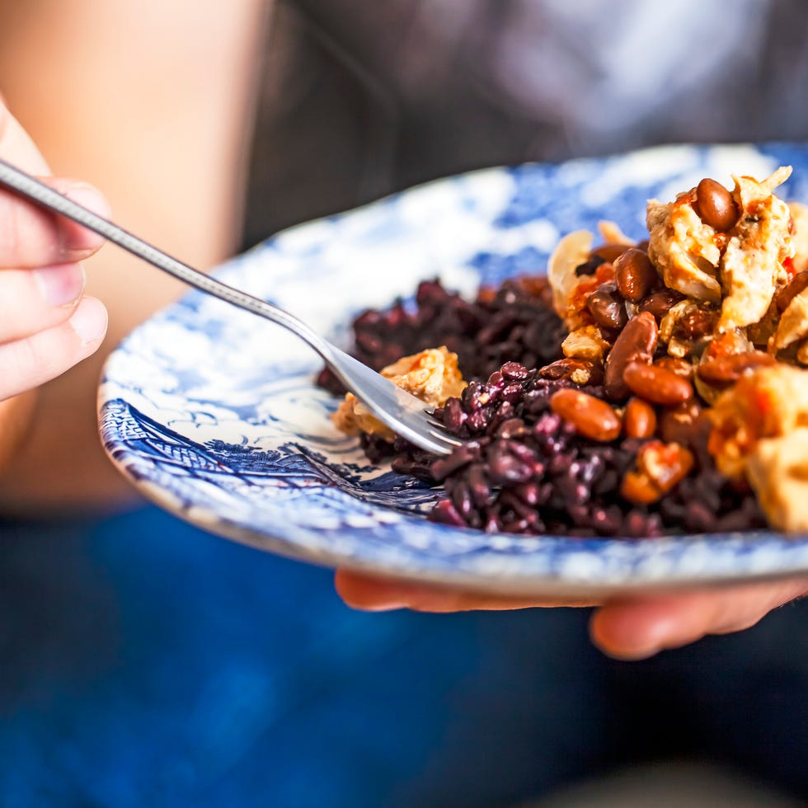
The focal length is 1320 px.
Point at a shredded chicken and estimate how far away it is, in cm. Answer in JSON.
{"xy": [754, 251], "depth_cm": 26.7}
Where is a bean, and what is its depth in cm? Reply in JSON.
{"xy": [629, 353], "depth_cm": 26.3}
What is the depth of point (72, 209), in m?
0.240
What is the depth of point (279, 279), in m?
0.369
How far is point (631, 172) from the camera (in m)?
0.392
